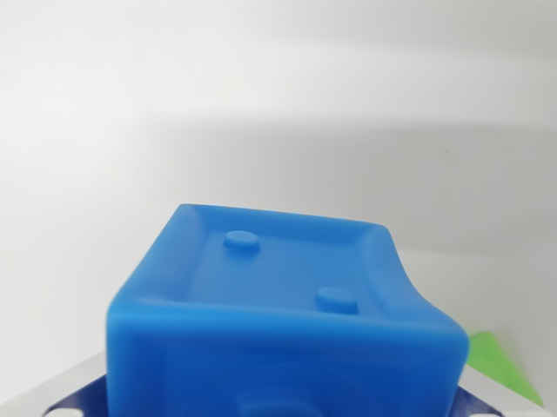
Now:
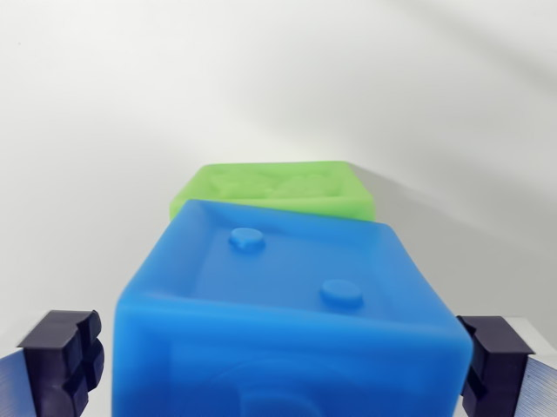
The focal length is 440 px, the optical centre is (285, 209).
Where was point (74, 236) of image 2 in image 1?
out of view
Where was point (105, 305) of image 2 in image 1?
out of view
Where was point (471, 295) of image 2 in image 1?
out of view
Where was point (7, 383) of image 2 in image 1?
out of view
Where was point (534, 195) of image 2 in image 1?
out of view
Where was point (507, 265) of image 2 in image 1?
out of view
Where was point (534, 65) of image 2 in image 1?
out of view
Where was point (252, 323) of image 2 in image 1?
moved
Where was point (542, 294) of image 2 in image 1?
out of view
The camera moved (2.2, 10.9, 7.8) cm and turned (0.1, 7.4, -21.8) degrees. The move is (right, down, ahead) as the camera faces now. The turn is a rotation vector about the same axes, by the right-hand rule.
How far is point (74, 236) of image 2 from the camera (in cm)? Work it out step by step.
Match in image 1: out of view, so can't triangulate
Estimated depth ~ 16.4 cm
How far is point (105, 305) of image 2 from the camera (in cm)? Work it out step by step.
Match in image 1: out of view, so can't triangulate
Estimated depth ~ 17.2 cm
